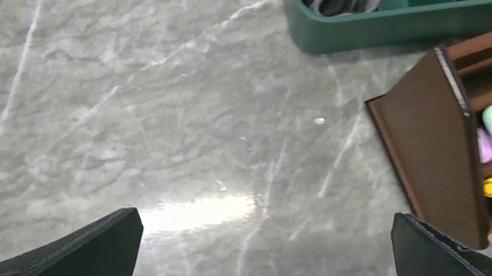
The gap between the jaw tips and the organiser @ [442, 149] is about 18.4 cm.
